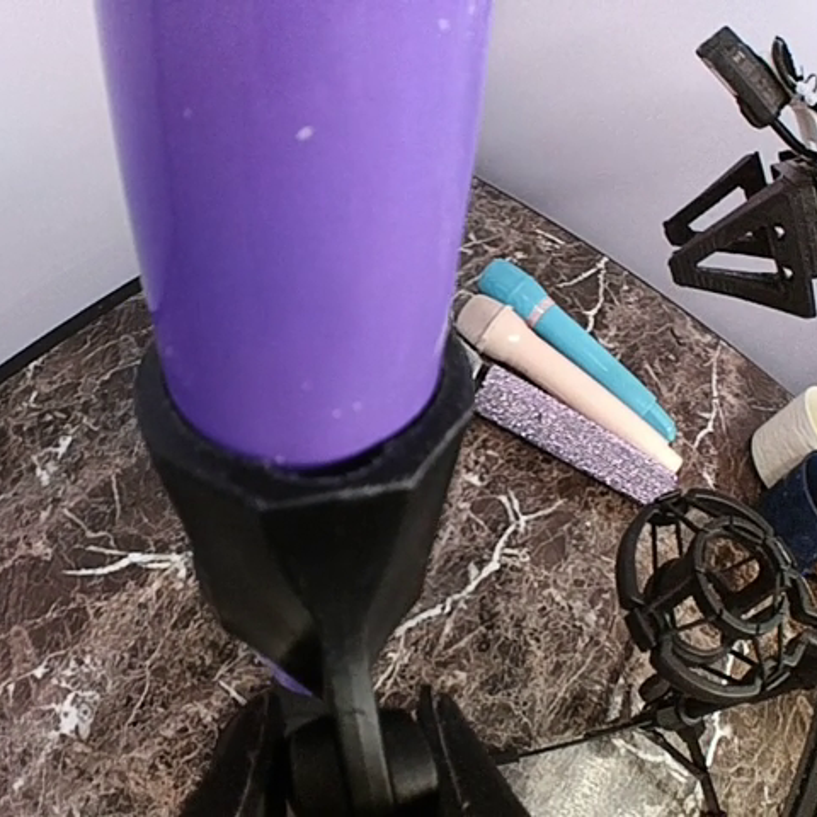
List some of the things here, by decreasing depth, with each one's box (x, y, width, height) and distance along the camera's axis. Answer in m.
1. blue microphone: [478, 260, 198, 183]; 0.519 m
2. beige microphone: [456, 294, 227, 179]; 0.475 m
3. purple glitter box: [475, 366, 202, 138]; 0.435 m

